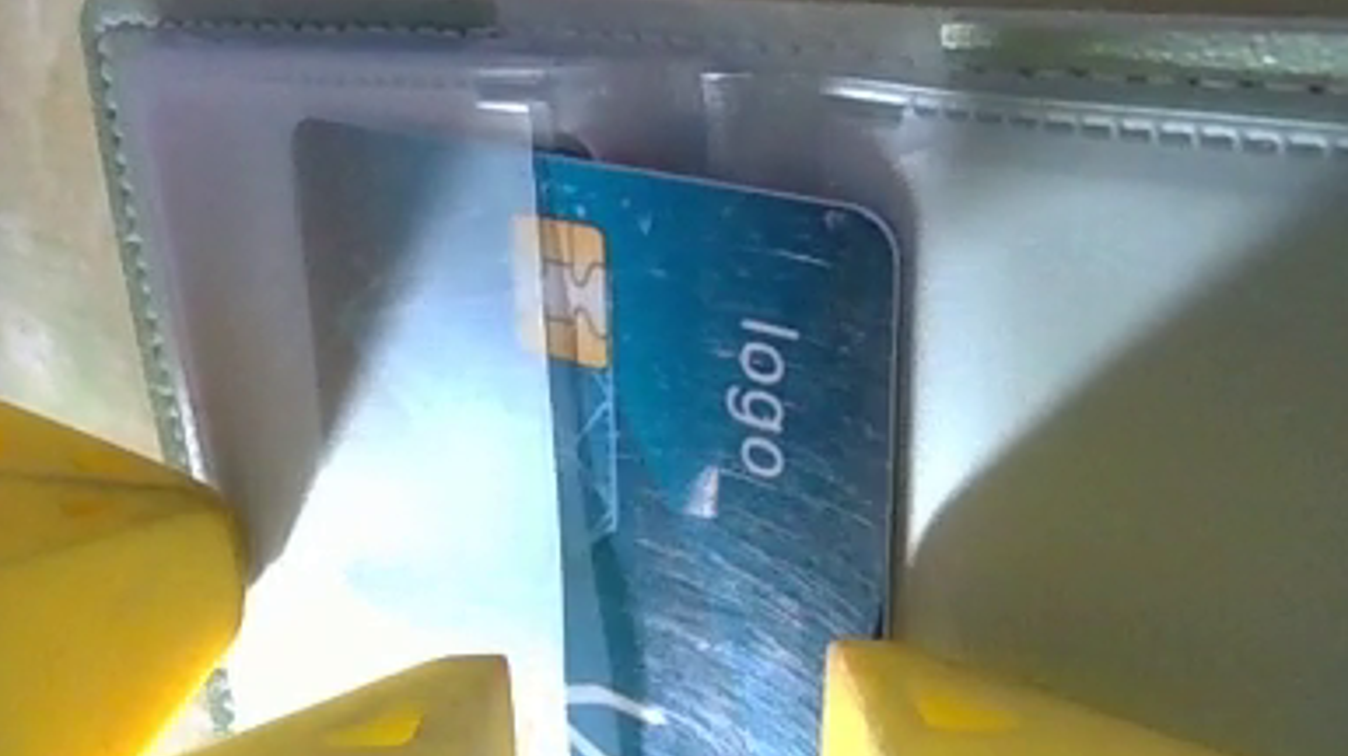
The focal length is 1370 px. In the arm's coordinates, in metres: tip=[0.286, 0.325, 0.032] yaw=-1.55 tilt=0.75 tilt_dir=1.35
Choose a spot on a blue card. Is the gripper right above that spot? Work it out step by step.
Blue card: pixel (726, 390)
Going straight down, the gripper lands at: (749, 655)
Offset right in the image ≈ -0.002 m
Offset up in the image ≈ 0.021 m
Image right, in the arm's axes = (cos(yaw), sin(yaw)) = (cos(-1.55), sin(-1.55)) = (0.021, -1.000)
Image up, in the arm's axes = (-sin(yaw), cos(yaw)) = (1.000, 0.021)
Move = offset right · image right + offset up · image up = -0.002 · (0.021, -1.000) + 0.021 · (1.000, 0.021) = (0.021, 0.002) m
New position = tip + move = (0.286, 0.325) + (0.021, 0.002) = (0.307, 0.327) m
Distance to move = √(0.021² + 0.002²) = 0.021 m
Lined up (within 0.02 m)? 0.021 ≥ 0.02, so no
